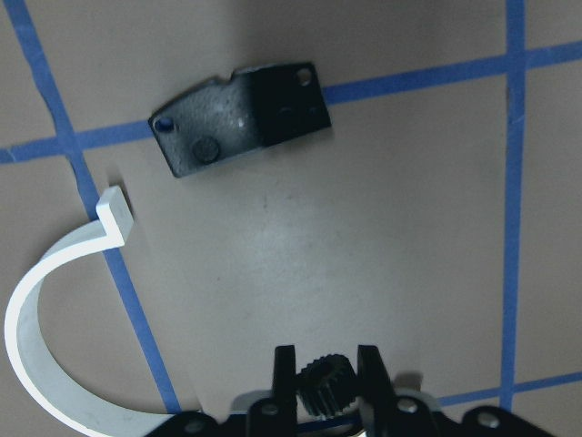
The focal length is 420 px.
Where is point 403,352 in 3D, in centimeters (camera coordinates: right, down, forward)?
(7.6, 9.2, 29.4)

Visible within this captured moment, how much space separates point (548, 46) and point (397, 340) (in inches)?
7.76

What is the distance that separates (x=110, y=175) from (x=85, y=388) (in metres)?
0.15

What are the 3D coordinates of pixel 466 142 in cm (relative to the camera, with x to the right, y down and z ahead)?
(9.8, -4.4, 23.8)

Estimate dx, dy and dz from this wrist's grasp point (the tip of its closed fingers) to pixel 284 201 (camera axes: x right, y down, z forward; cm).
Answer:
(-1.8, -6.8, 8.4)

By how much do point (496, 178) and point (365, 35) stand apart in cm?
11.4

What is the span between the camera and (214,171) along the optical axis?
0.769 feet

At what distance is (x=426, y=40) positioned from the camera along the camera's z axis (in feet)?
0.71

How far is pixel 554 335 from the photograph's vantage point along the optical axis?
0.977 feet

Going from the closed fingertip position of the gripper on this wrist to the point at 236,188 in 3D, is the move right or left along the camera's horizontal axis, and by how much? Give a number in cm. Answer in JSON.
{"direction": "left", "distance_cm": 4.4}

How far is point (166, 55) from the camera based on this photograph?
0.689 feet

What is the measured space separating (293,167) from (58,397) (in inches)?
8.19

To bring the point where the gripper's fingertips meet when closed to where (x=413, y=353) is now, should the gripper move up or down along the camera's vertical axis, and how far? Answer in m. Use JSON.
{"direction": "down", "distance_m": 0.036}

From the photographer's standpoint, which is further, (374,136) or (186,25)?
(374,136)

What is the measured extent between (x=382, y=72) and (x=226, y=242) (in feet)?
0.42

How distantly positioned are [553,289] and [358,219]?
0.15 metres

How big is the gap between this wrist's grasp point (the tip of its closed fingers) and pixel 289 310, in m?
0.11

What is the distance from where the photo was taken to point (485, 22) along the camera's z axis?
215mm

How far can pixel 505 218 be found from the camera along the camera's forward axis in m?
0.26

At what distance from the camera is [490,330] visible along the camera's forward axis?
0.957ft

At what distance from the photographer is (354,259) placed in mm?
262

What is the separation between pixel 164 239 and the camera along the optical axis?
0.25 meters

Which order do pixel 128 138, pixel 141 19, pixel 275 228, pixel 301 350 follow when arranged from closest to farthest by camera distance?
1. pixel 141 19
2. pixel 128 138
3. pixel 275 228
4. pixel 301 350

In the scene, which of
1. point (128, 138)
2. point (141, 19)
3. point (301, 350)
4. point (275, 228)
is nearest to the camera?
point (141, 19)

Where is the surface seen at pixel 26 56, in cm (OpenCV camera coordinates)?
(-13.1, -8.0, 20.6)
